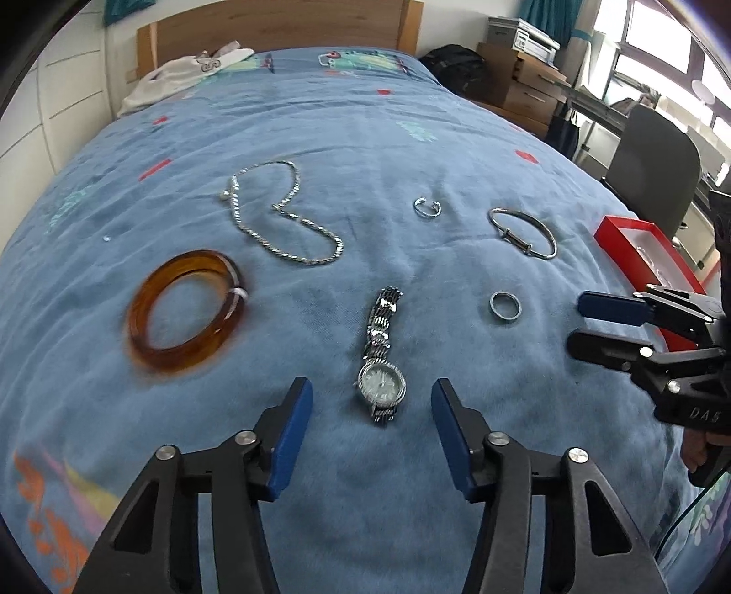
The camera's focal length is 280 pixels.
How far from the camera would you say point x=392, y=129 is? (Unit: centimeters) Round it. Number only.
33
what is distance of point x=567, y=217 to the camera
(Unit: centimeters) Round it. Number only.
25
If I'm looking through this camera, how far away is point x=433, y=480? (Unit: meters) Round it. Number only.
0.10
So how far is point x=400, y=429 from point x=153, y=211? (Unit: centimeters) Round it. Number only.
25
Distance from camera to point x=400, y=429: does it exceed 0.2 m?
No
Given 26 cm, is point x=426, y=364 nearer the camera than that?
Yes
